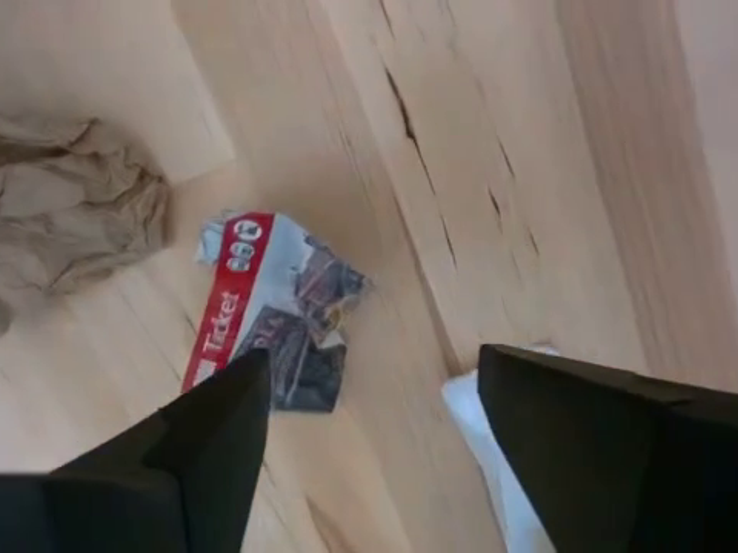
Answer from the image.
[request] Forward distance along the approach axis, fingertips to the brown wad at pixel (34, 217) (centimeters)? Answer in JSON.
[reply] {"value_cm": 6.5}
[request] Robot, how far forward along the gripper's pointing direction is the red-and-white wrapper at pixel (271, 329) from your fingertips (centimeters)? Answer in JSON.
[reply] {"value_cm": 5.9}
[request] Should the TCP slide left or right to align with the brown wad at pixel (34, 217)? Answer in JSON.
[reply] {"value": "left"}
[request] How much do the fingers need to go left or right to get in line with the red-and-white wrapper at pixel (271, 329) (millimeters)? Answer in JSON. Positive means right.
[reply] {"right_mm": -30}
